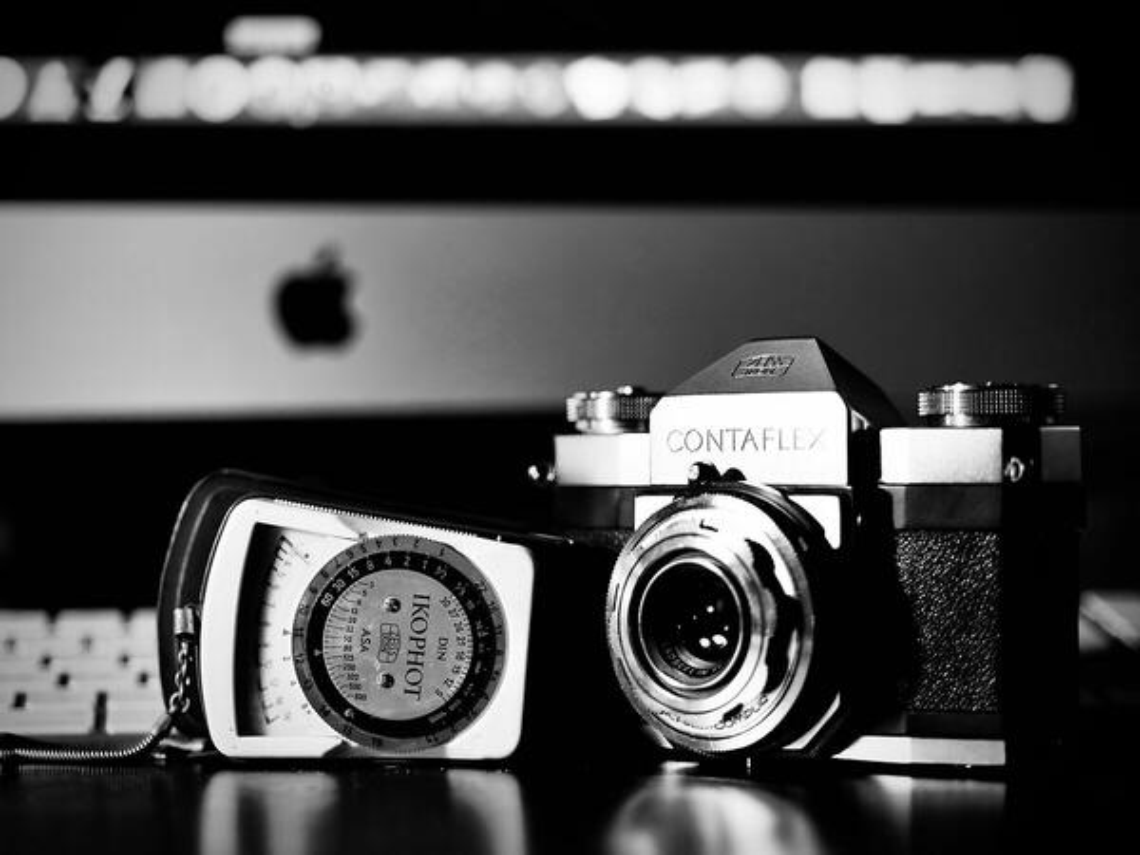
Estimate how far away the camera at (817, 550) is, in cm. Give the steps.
Edge pixels: (558, 517), (1080, 517)
Actual size ≈ 11.9 cm
Apparent size = 1080 − 558 = 522 px
Focal length ≈ 2830 px
Distance = focal length × actual size / apparent size = 2830 × 11.9 / 522 = 64.5 cm
